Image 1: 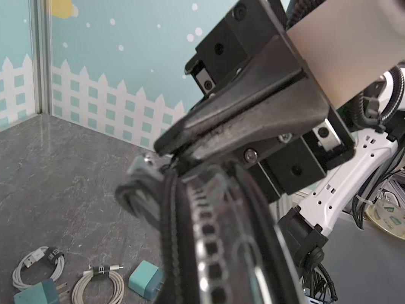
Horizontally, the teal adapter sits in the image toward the left.
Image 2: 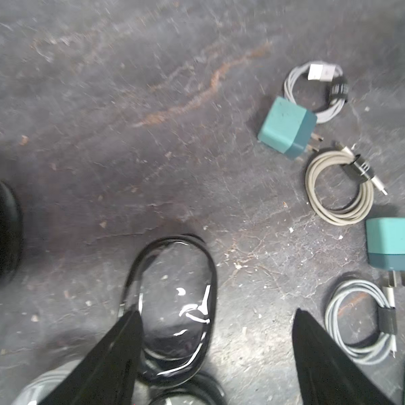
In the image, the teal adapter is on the right.
